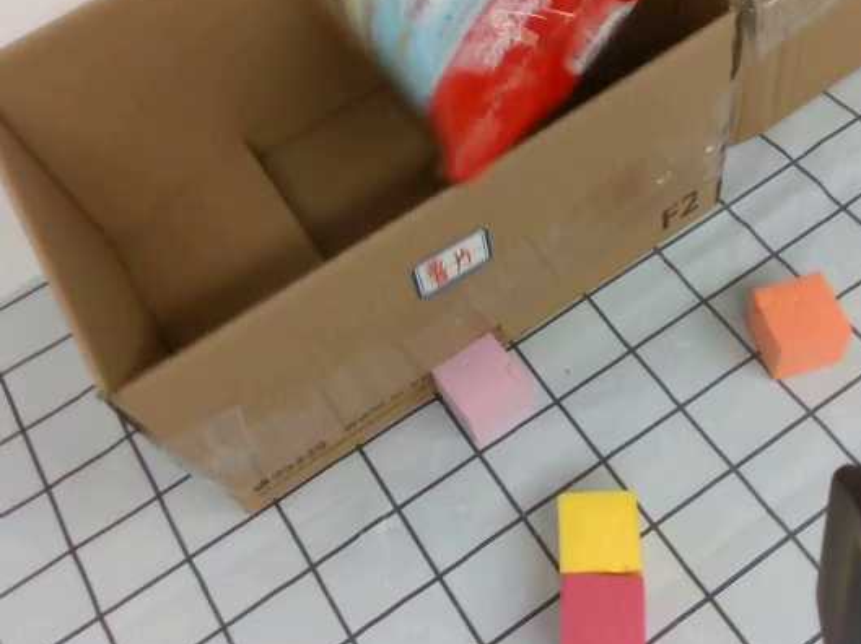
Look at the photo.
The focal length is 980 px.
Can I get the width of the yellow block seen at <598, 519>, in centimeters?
3.5 cm.

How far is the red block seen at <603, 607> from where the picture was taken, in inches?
16.6 in.

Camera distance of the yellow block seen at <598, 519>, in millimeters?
442 mm.

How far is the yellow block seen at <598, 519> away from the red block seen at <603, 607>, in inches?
1.5 in.

